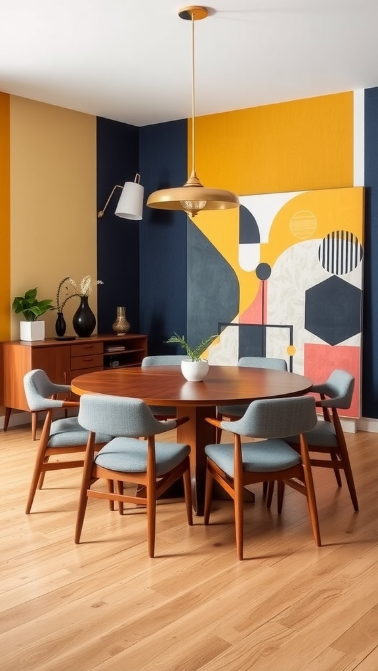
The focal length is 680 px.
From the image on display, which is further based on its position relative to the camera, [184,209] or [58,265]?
[58,265]

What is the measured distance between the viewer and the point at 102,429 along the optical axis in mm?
3131

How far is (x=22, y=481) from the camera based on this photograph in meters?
4.31

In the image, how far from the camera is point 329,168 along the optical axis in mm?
5848

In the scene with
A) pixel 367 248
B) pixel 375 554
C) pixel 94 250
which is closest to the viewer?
pixel 375 554

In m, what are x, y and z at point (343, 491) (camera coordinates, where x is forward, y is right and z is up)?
(4.13, 0.95, -0.95)

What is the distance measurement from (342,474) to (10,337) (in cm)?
309

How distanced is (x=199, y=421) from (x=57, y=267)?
3.08m

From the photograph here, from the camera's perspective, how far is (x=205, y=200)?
3.62 meters

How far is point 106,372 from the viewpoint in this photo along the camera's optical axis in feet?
13.9

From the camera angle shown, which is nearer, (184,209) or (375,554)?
(375,554)

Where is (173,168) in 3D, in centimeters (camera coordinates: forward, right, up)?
(688, -16, 171)

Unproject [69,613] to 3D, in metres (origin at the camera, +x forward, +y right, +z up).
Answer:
(2.60, -0.46, -1.07)

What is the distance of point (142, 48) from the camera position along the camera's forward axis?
4.67 meters

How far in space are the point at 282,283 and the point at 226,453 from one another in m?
2.93

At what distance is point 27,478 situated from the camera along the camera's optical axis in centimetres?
439

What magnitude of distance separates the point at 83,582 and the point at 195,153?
4.82m

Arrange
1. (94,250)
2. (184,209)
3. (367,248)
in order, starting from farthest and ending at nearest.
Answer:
(94,250)
(367,248)
(184,209)

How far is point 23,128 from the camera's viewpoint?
595 cm

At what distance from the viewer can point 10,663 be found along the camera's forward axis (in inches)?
88.9

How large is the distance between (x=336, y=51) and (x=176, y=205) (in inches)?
72.3

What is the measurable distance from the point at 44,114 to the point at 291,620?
16.5 ft
